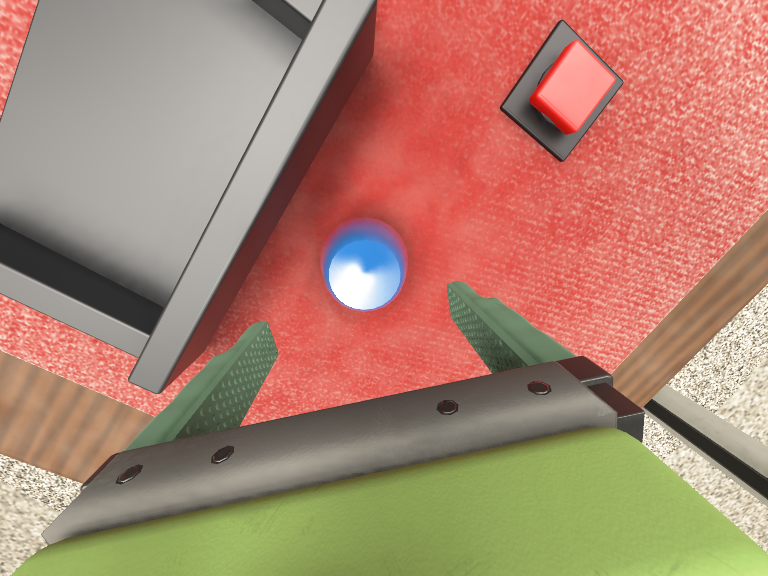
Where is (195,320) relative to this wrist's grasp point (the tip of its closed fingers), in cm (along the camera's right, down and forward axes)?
(-14.4, 0.8, 6.3)

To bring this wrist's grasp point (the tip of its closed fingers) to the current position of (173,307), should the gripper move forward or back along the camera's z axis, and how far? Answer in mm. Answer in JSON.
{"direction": "forward", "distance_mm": 59}

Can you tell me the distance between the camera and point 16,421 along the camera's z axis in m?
0.367

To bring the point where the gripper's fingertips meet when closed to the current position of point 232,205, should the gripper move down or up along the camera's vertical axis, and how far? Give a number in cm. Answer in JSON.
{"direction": "up", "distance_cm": 8.2}

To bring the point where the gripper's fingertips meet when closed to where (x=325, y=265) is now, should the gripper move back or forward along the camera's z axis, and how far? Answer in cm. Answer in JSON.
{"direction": "forward", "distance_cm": 8.1}

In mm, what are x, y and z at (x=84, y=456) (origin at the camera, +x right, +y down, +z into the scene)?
(-393, 221, 388)

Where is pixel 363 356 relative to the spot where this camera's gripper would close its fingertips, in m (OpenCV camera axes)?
(-0.011, 0.065, 0.181)

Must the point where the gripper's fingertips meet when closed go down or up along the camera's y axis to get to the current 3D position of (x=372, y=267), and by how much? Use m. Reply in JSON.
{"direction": "up", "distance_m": 0.038}

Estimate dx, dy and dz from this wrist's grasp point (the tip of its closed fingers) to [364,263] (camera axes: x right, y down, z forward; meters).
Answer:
(-0.003, -0.041, 0.076)

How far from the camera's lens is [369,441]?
2.38 inches

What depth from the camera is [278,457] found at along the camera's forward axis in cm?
6.1

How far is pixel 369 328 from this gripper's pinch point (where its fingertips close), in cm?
17.3

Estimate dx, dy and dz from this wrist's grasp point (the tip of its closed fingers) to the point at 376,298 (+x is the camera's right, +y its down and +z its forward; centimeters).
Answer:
(0.7, -1.0, 8.6)

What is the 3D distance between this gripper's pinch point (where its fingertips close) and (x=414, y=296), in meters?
0.170

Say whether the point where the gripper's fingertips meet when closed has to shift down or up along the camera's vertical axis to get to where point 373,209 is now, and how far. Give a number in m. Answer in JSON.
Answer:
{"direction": "up", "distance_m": 0.103}

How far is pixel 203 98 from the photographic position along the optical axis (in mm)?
272

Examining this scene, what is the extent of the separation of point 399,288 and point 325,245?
0.286ft

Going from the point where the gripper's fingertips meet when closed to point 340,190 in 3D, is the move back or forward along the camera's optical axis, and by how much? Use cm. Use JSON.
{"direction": "forward", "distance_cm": 12.4}

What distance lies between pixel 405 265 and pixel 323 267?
0.076 m

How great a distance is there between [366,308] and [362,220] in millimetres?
90
